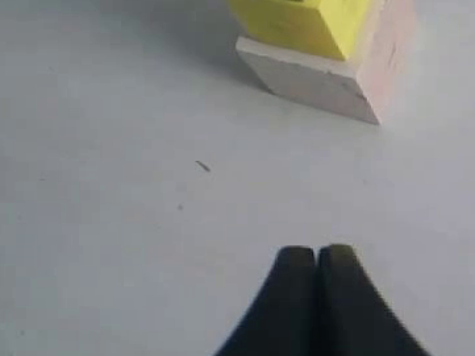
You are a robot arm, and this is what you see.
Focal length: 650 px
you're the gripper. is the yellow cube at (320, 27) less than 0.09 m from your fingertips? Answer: no
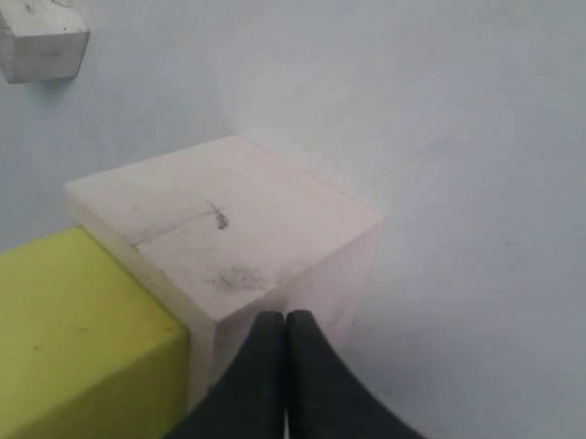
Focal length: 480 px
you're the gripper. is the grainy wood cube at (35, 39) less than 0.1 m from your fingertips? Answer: no
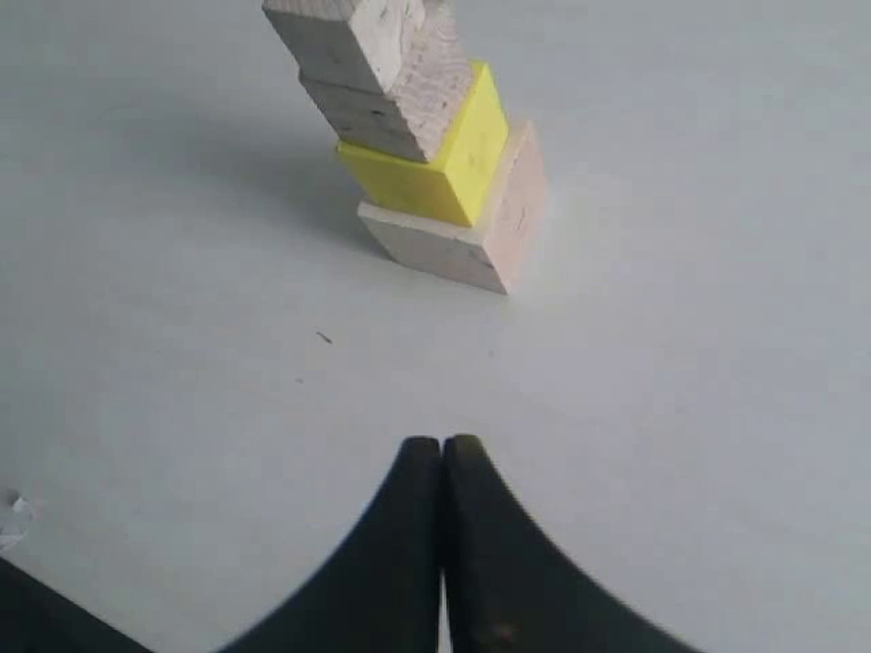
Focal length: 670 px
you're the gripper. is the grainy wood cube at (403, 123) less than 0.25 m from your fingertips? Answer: yes
